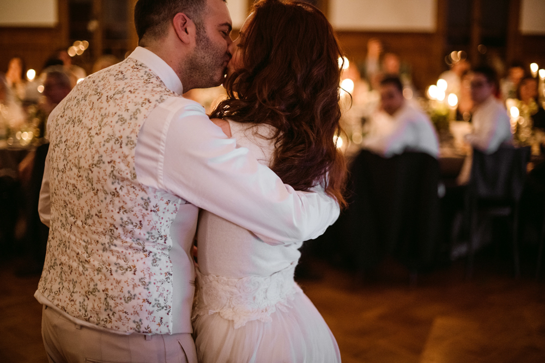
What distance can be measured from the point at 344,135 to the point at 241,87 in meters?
0.35

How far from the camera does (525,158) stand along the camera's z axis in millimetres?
3502

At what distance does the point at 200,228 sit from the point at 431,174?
2464 millimetres

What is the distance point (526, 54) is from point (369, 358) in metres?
8.79

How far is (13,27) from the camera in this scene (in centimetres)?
970

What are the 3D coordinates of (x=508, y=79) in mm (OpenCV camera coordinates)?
(3510, -1526, 6598)

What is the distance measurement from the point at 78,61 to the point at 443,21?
7.46 m

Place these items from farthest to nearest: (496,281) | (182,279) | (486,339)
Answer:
(496,281) → (486,339) → (182,279)

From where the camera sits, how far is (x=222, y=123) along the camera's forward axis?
1.15 m

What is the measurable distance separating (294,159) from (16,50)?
10.7m

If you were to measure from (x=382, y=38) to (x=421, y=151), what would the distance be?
6480mm

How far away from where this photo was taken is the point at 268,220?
1.00m

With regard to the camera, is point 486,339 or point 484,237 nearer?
point 486,339

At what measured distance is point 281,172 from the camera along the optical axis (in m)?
1.14

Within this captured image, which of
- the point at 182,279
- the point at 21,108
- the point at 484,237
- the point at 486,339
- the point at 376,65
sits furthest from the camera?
the point at 376,65

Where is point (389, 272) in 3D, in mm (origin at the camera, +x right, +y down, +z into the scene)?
(991, 772, 3738)

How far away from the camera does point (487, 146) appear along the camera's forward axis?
4.00m

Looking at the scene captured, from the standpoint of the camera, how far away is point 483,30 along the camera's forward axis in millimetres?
9047

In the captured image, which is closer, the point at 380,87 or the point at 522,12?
the point at 380,87

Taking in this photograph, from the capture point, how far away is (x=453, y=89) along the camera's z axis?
5.97 metres

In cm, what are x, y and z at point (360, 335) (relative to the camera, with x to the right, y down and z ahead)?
(52, 91, 263)

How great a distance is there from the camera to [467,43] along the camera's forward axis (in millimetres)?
9102

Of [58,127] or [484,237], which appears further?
[484,237]
